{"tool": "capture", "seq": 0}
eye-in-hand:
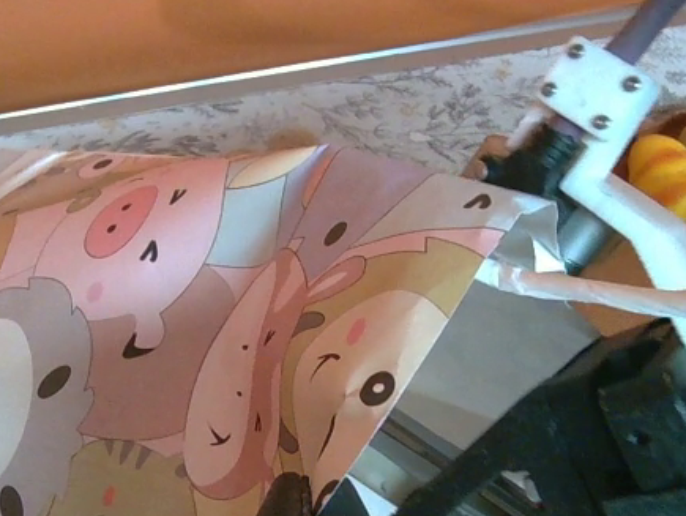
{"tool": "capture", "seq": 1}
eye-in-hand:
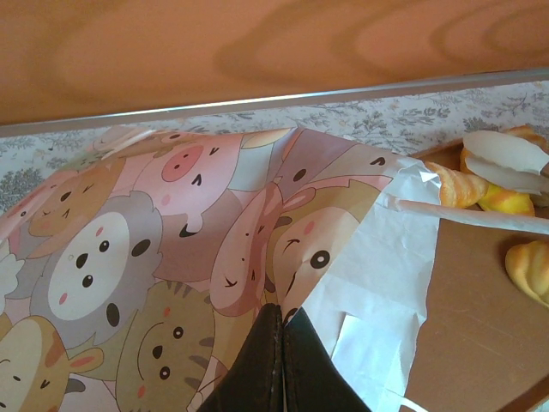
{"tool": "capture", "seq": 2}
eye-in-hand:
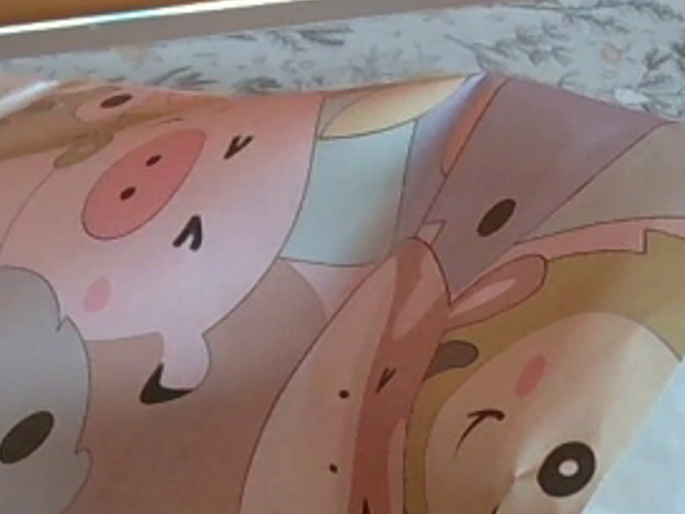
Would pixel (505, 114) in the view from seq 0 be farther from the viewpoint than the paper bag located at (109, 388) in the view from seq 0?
Yes.
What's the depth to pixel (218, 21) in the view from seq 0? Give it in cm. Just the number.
46.3
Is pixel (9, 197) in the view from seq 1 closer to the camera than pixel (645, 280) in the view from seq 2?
No.
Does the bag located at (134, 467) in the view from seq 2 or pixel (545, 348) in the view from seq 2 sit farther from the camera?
bag located at (134, 467) in the view from seq 2
